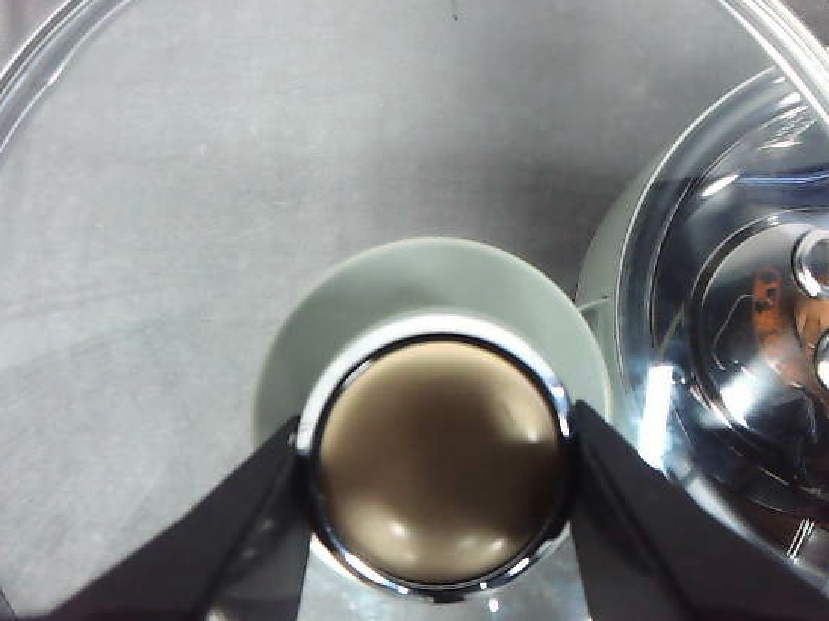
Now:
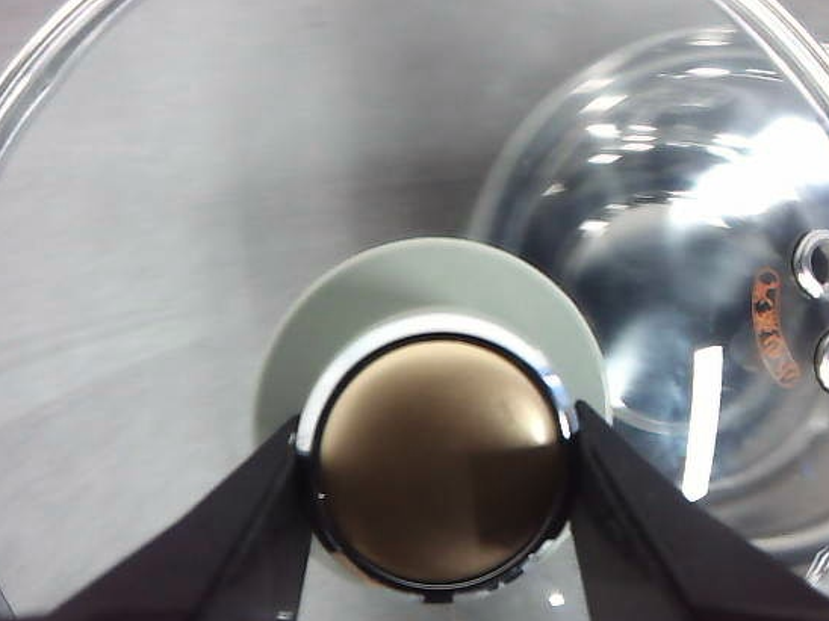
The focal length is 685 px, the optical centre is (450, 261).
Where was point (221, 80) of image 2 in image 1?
[366, 68]
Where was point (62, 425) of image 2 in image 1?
[196, 384]
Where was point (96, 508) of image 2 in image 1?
[220, 466]
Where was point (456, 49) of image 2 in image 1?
[600, 47]
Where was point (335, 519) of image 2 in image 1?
moved
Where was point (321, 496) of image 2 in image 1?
on the gripper
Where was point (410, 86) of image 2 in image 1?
[550, 84]
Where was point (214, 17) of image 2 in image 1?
[364, 6]
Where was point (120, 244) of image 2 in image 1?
[261, 219]
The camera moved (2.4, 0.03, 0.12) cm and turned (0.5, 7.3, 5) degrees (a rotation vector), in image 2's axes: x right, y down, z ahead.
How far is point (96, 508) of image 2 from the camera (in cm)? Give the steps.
Same point in image 1: (220, 466)
Lens distortion: small
Corrected for the turn = (220, 466) rotated by (-0.5, -7.3, -5) degrees = (138, 508)
Shift in x = 138 - 96 = 42 px
Pixels from centre = 138 - 450 = -312 px
Depth = (focal length * move right - pixels from centre * move ahead) / shift = (685 * 2.4 - (-312) * 0.12) / 42 = (1644 - (-37.44)) / 42 = 1681.44 / 42 = 40.0 cm
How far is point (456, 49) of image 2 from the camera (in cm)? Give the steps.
Same point in image 1: (600, 47)
Lens distortion: small
Corrected for the turn = (600, 47) rotated by (-0.5, -7.3, -5) degrees = (492, 49)
Shift in x = 492 - 456 = 36 px
Pixels from centre = 492 - 450 = 42 px
Depth = (focal length * move right - pixels from centre * move ahead) / shift = (685 * 2.4 - 42 * 0.12) / 36 = (1644 - 5.04) / 36 = 1638.96 / 36 = 45.5 cm
